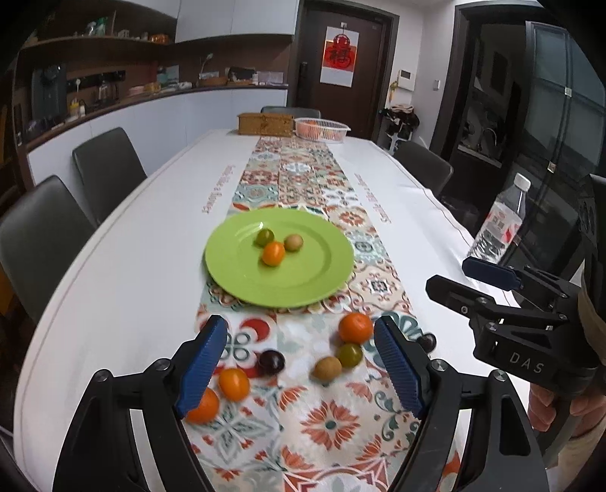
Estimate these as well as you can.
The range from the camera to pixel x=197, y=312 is 26.5 cm.
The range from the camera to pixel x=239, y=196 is 49.1 cm.
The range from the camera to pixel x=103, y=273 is 28.2 cm.
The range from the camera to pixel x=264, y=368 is 20.8 cm.
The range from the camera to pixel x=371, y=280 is 33.7 cm.
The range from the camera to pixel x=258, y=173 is 59.8 cm.
